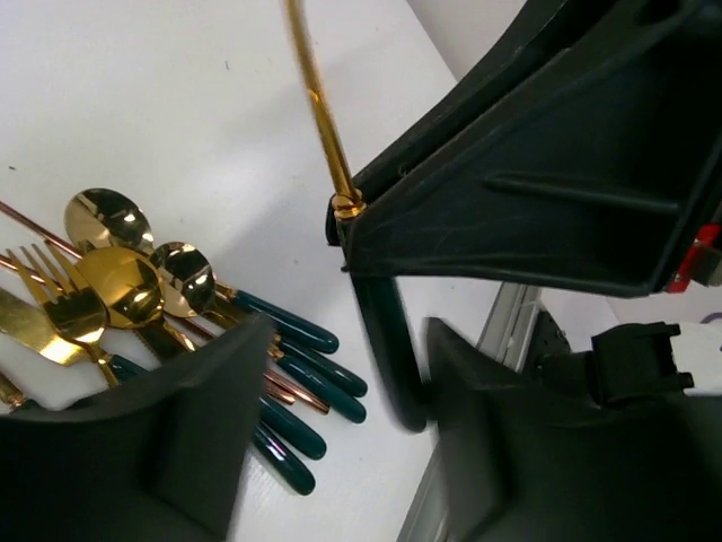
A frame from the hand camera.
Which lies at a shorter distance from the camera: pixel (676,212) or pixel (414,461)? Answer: Pixel (676,212)
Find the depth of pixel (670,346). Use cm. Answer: 39.5 cm
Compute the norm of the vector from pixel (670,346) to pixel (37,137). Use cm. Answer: 49.9 cm
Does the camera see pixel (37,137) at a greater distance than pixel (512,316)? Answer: Nope
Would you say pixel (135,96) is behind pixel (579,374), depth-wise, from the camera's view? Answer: Nope
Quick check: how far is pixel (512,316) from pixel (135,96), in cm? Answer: 43.5 cm
